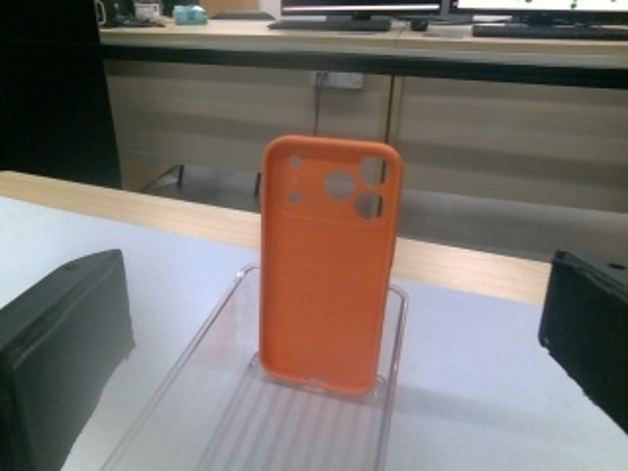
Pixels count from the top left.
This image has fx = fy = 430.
Distance from camera to the spot at (499, 55): does it exceed 0.4 m? Return a boolean.
true
Tell which is farther away: the spot at (50, 42) or the spot at (271, 391).
the spot at (50, 42)
Does the spot at (246, 199) appear deeper in the image than the case at (328, 265)? Return a boolean.
true
